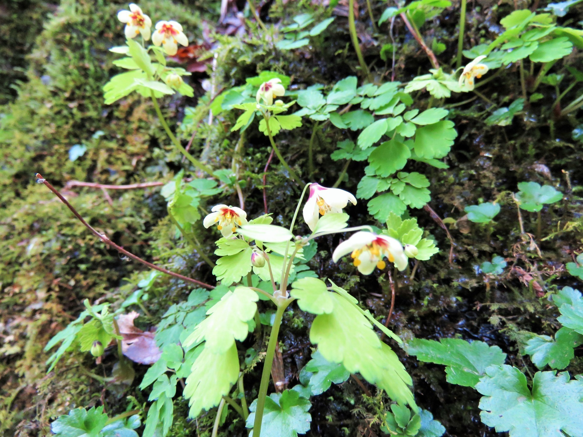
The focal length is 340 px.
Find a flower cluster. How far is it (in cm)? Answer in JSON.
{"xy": [159, 35], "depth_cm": 12.1}
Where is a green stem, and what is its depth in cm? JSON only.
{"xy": [175, 140], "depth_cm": 13.1}
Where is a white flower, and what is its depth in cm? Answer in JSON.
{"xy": [371, 252], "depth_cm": 6.9}
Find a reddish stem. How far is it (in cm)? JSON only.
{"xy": [111, 243], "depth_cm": 10.1}
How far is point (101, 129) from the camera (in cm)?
18.3
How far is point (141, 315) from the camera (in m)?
0.128
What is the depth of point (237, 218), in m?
0.092
